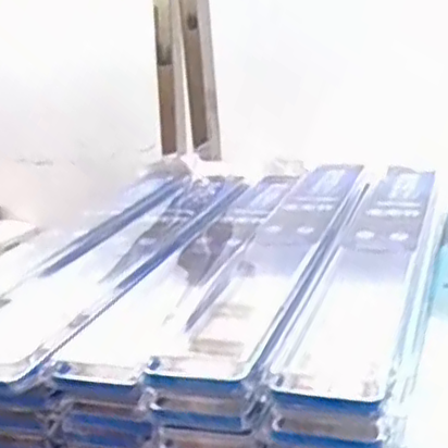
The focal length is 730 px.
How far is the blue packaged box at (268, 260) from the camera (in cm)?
53.9
